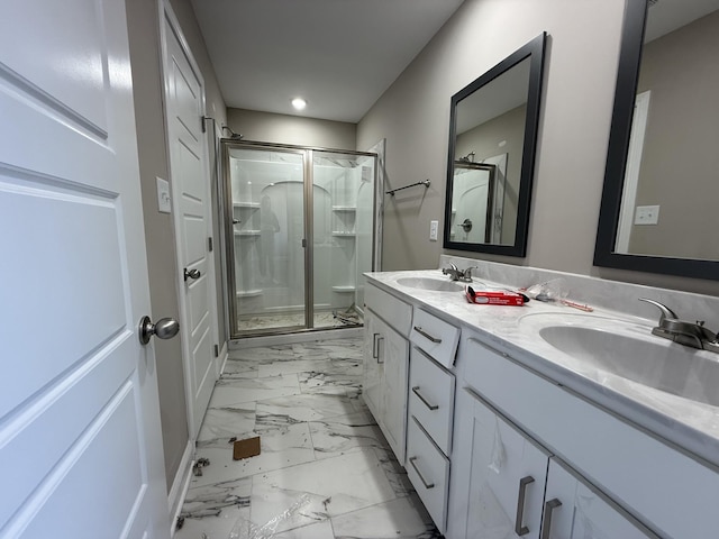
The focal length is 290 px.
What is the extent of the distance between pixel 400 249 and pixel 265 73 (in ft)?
5.99

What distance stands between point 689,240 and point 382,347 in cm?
116

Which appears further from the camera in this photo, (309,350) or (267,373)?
(309,350)

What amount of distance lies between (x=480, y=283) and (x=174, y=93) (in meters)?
1.72

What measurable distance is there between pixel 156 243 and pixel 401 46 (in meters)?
2.00

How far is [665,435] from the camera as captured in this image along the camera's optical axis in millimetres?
443

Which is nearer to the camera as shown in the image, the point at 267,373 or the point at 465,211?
the point at 465,211

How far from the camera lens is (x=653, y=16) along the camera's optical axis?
85 centimetres

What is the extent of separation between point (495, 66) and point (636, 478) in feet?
5.33

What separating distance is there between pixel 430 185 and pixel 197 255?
1.53 meters

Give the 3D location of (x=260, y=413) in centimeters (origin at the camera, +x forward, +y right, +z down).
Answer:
(178, -62, 90)

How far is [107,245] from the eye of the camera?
554mm

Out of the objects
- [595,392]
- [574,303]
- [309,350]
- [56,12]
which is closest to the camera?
[56,12]

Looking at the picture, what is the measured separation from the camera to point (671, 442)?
437mm

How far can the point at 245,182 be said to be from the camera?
307 centimetres

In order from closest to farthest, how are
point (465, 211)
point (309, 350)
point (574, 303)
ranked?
1. point (574, 303)
2. point (465, 211)
3. point (309, 350)

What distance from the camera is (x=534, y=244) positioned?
1.26 meters

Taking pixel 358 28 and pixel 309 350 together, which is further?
pixel 309 350

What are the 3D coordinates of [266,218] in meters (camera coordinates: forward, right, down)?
(3.19, -1.03, -0.57)

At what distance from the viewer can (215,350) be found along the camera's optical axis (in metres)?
2.13

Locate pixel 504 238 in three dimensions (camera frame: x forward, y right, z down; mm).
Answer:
(1398, 712, -151)

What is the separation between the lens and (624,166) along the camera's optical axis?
36.3 inches

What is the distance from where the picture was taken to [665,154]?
834mm
